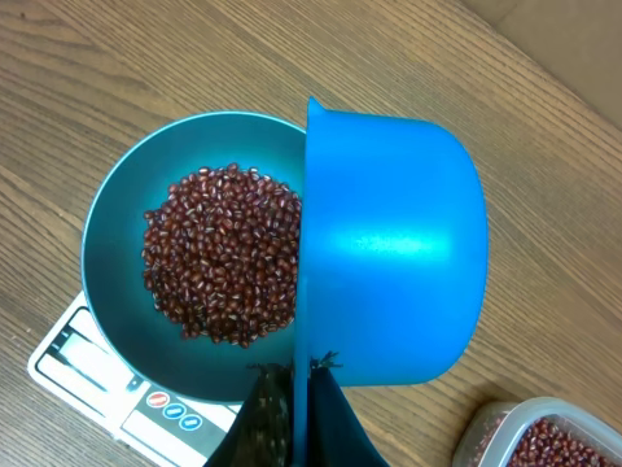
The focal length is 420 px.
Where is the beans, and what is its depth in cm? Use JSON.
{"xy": [219, 265], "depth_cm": 27.7}
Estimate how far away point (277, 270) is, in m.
0.285
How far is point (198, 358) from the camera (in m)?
0.266
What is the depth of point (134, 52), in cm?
34.1
